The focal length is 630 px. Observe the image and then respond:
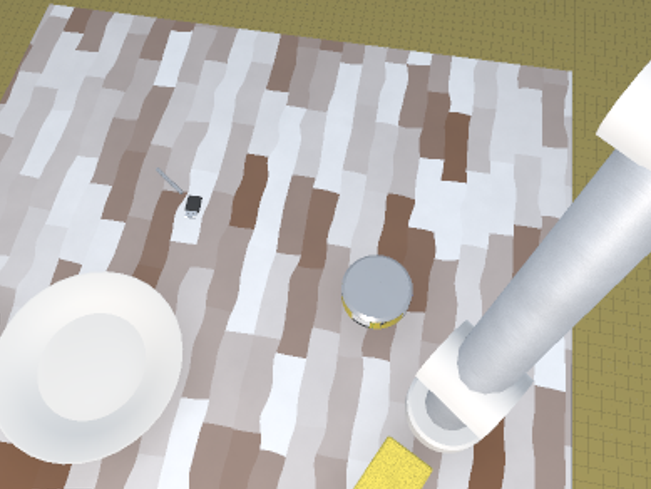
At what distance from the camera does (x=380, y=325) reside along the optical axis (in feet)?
2.478

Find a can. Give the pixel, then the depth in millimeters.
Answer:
[377,292], 754 millimeters

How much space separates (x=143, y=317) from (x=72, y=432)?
0.477ft

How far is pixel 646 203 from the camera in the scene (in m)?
0.351

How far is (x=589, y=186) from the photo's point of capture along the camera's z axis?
15.21 inches

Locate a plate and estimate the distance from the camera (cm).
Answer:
(86,367), 75.5 cm

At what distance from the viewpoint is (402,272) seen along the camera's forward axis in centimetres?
76.3

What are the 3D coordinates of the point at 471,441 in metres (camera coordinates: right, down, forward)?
(0.155, 0.208, 0.685)

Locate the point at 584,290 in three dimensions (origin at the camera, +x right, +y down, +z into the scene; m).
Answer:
(0.169, 0.030, 0.415)

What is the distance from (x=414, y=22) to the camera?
5.997 feet

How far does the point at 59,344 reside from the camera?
76.6 centimetres

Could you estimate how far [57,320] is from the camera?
2.541 feet

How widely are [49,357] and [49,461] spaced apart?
0.121 meters

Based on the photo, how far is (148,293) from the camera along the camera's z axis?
2.538 ft
